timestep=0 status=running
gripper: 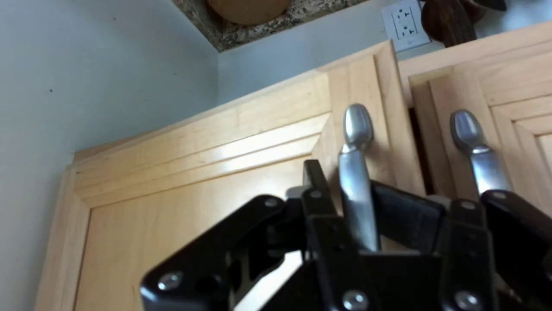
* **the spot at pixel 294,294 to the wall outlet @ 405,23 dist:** 64cm
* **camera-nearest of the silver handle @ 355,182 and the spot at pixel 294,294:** The spot at pixel 294,294
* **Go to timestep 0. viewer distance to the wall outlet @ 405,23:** 60cm
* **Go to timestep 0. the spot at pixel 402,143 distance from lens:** 17cm
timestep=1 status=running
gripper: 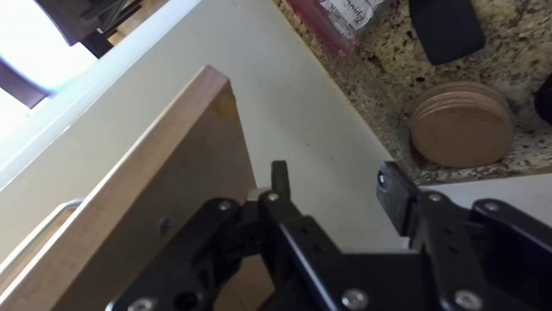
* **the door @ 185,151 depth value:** 12cm
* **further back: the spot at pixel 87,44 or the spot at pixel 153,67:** The spot at pixel 87,44
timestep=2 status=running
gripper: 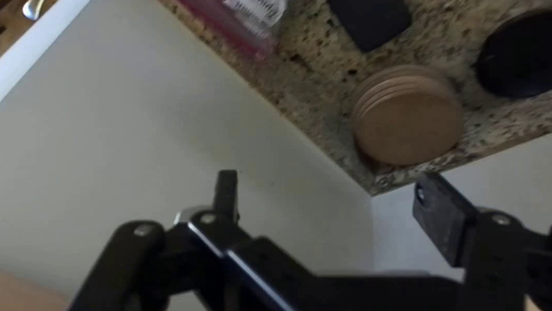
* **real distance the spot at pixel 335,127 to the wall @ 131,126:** 44cm
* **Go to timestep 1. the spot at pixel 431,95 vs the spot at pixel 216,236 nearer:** The spot at pixel 216,236
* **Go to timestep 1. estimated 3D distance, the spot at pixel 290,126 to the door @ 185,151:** 41cm
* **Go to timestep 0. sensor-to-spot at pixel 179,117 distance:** 59cm
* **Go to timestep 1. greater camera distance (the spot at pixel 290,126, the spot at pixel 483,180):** The spot at pixel 483,180
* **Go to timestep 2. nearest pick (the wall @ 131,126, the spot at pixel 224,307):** The spot at pixel 224,307
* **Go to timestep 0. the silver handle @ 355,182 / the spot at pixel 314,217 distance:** 5cm
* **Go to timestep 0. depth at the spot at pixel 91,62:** 43cm
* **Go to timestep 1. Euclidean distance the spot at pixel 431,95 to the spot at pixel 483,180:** 22cm
